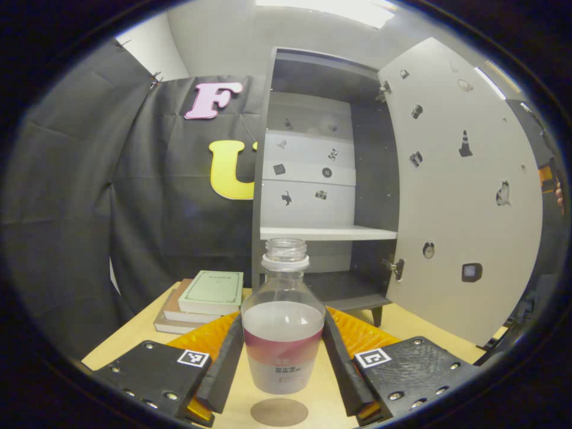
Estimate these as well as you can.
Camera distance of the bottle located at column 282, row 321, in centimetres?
Around 10.3 cm.
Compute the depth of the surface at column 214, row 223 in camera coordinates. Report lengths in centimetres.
It's 80.9 cm away.
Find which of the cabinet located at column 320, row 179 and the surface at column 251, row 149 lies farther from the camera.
The surface at column 251, row 149 lies farther out.
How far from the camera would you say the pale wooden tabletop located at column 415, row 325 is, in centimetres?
Somewhere near 42.5 cm.
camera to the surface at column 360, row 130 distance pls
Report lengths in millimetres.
About 655 mm.
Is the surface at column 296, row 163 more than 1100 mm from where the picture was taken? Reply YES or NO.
NO.
